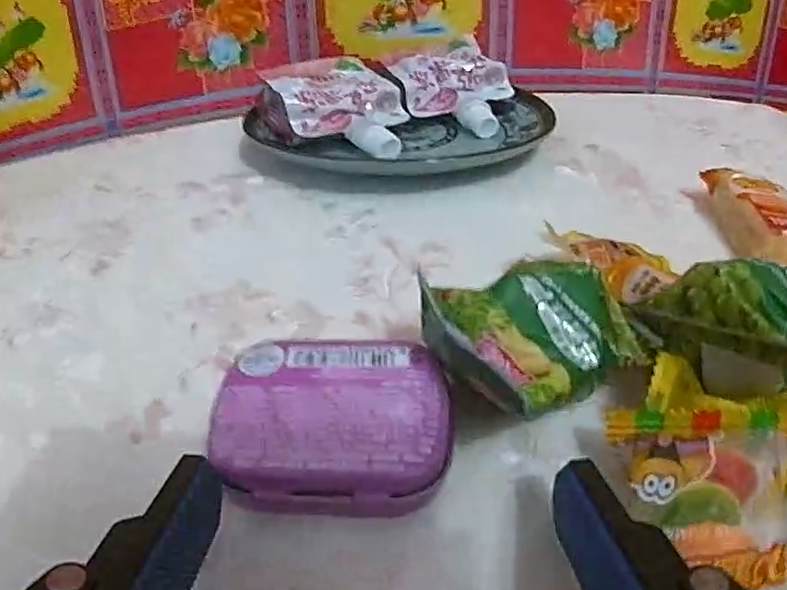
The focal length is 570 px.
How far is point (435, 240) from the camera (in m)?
0.223
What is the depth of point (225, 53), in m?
0.352
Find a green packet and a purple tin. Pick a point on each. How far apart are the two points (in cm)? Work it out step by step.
Green packet: pixel (532, 342), depth ≈ 12.7 cm
Purple tin: pixel (316, 426), depth ≈ 12.7 cm
Offset in the image plane ≈ 5.3 cm
Depth offset = 12.7 − 12.7 = 0.0 cm
Total distance = √(offset in the image plane² + depth offset²) = √(5.3² + 0.0²) = 5.3 cm
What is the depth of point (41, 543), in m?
0.115
